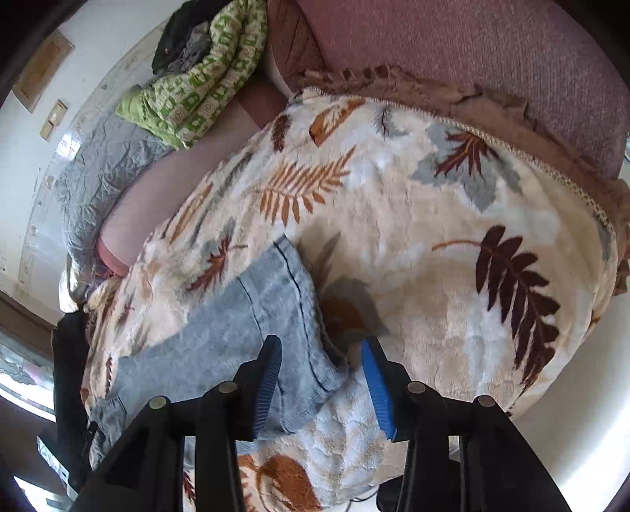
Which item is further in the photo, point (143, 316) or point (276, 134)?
point (276, 134)

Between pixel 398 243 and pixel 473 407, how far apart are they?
0.492 ft

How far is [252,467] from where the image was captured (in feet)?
0.520

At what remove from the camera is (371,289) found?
7.28 inches

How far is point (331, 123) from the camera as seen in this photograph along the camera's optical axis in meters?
0.358

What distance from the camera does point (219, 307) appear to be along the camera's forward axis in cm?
25.7

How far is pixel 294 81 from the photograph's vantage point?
0.493 m

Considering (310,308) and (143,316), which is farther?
(143,316)

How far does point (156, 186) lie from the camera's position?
0.544 meters

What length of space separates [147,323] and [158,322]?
0.060 metres

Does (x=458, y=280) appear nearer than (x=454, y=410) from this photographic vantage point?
No

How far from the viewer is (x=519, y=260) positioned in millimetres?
133

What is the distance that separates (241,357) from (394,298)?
0.480ft

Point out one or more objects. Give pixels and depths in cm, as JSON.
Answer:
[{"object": "blanket", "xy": [433, 236], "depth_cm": 17.9}]

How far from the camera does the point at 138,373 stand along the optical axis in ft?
0.957

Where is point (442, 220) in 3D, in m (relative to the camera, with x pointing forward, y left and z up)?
(0.180, -0.103, 0.048)

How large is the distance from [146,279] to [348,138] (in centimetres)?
50.8

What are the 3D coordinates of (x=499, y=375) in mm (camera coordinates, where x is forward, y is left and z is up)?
(114, -116, -63)
